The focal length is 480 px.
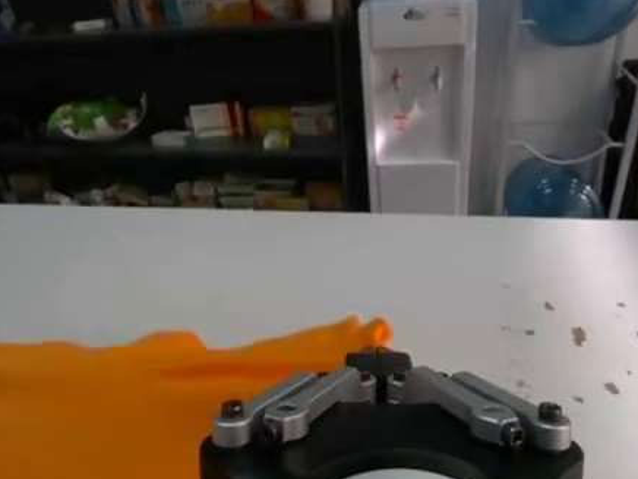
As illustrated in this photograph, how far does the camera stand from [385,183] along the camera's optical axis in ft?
4.737

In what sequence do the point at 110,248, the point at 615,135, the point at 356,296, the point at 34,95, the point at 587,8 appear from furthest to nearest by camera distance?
the point at 34,95
the point at 615,135
the point at 587,8
the point at 110,248
the point at 356,296

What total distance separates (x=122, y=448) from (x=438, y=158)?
1.270 metres

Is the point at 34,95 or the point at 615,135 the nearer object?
the point at 615,135

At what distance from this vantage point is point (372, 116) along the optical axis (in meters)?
1.347

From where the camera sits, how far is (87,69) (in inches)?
73.76

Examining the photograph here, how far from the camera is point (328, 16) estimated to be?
135.2 centimetres

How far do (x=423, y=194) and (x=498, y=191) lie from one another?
0.322 m

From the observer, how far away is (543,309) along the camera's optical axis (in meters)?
0.314

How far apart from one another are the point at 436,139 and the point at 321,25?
1.493 ft

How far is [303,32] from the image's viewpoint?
1602 mm

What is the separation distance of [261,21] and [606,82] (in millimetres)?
1118

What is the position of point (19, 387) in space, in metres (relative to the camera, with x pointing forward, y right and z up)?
(0.309, -0.186, -0.092)

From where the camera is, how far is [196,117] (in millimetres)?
1746

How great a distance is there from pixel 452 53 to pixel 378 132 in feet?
0.963

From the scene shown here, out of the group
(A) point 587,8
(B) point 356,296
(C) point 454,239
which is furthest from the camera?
(A) point 587,8

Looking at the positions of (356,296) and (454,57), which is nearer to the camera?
(356,296)

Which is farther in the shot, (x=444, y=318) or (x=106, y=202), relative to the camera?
(x=106, y=202)

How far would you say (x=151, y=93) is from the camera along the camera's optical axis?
73.22 inches

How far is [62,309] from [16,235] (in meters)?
0.169

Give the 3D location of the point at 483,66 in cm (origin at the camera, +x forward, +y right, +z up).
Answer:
(145.4, 51.2, 53.6)

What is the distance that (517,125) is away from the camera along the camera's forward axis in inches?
62.44

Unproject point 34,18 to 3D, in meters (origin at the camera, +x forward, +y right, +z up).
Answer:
(1.832, -1.042, 0.812)
